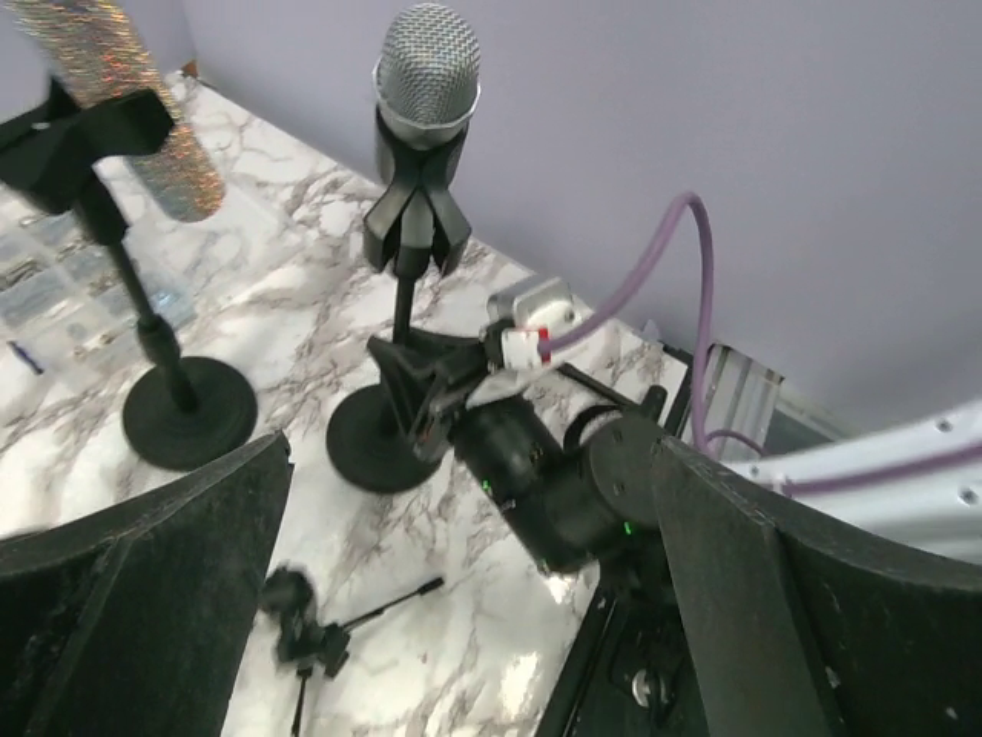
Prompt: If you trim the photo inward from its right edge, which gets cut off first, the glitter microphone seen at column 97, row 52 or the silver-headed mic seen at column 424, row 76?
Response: the silver-headed mic

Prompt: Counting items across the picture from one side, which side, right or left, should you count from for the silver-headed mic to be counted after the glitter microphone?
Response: left

